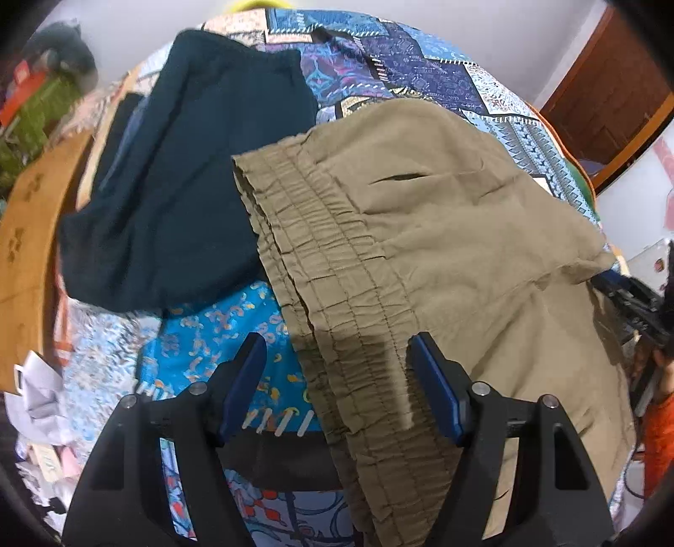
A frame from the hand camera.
The camera sees the point at <124, 191> at a depth of 15.3 centimetres.
Between the khaki pants seen at <442, 235> and the dark teal garment seen at <189, 168>, the one more in the foreground is the khaki pants.
The point at <127, 205> is at a depth of 15.6 centimetres.
The depth of the point at <331, 192> is 15.1 centimetres.
